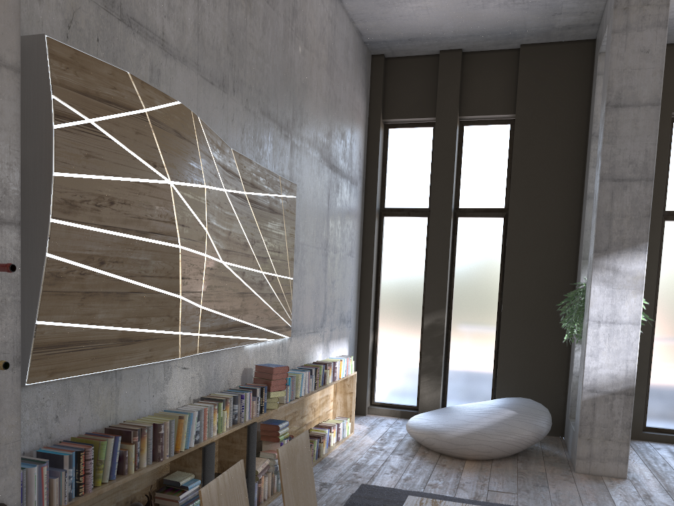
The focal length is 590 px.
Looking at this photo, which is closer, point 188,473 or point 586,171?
point 188,473

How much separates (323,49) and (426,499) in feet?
17.5

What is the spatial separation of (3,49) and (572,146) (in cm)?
704

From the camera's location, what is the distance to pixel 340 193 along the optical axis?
744 centimetres

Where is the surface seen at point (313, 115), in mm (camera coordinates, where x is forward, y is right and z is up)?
(6464, -243, 1431)

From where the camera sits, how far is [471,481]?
18.0ft

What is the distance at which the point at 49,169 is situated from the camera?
2.61 meters

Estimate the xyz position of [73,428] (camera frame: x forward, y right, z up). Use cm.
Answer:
(296, -138, -91)

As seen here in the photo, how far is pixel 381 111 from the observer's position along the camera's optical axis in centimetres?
863

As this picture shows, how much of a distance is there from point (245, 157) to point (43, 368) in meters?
2.57

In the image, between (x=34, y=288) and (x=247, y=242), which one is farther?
(x=247, y=242)

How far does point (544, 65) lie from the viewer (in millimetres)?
8028

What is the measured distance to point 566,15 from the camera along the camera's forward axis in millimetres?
7305

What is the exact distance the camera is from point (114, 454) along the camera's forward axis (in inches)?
113

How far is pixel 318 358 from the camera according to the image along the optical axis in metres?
6.78

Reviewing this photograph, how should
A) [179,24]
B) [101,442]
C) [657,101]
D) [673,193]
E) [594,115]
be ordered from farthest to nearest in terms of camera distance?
[673,193], [594,115], [657,101], [179,24], [101,442]

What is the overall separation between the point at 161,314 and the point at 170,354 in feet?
1.14

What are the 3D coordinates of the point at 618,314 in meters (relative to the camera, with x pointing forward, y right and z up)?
(5.97, 2.88, -0.62)

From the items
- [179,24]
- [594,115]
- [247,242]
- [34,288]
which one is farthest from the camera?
[594,115]

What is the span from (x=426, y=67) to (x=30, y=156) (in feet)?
22.4

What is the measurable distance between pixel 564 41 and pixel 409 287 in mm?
3728

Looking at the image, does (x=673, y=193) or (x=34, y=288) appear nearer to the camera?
(x=34, y=288)

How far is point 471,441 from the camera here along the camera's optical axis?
6.09 metres
